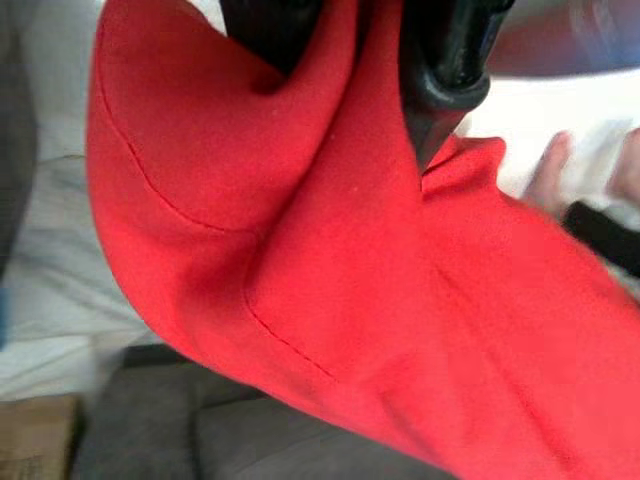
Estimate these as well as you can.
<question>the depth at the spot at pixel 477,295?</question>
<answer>Close to 10.6 cm.</answer>
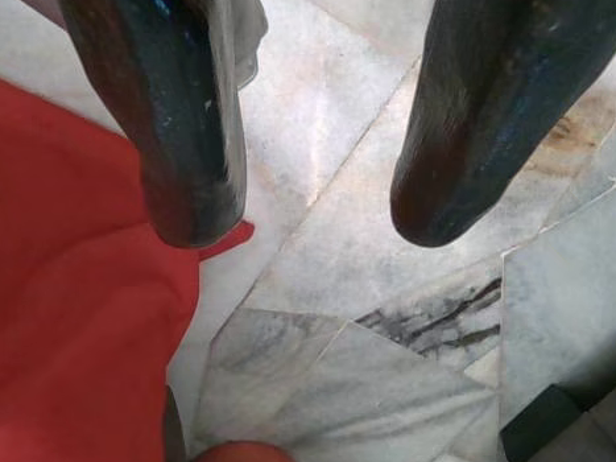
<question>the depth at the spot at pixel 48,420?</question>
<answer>Close to 30.2 cm.</answer>
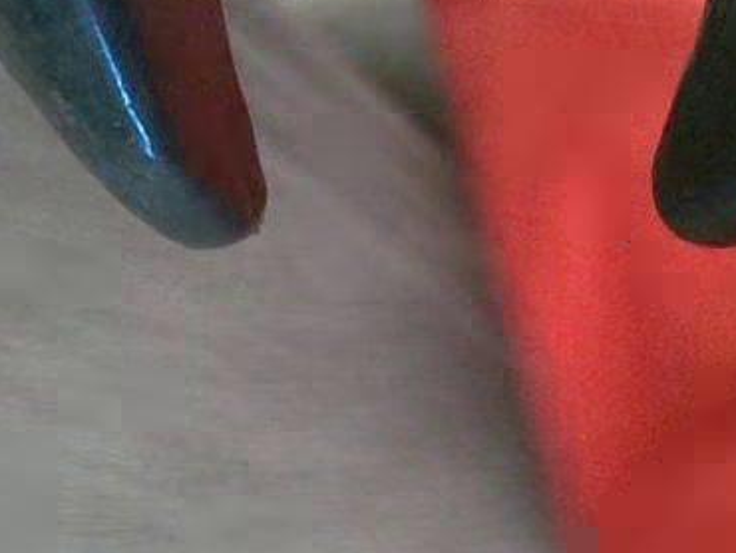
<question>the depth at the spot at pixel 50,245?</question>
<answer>Close to 16.4 cm.</answer>
